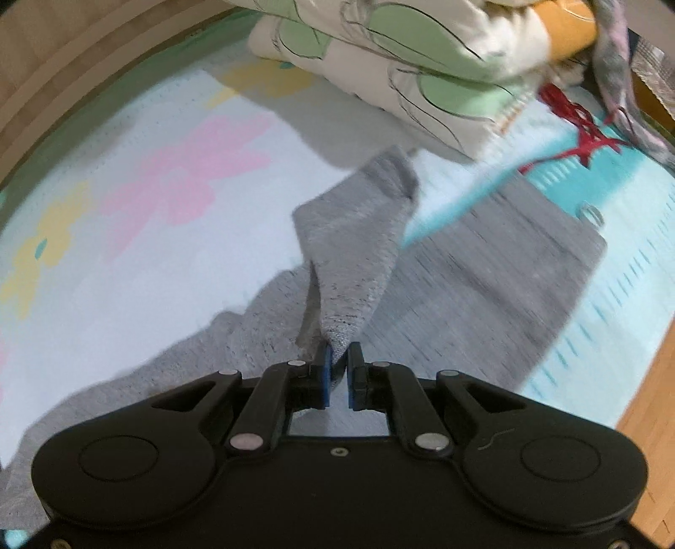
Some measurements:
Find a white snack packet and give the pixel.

no white snack packet visible

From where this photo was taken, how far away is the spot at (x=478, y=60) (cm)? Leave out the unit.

20.8

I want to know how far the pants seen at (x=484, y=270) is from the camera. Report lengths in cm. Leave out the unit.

24.9

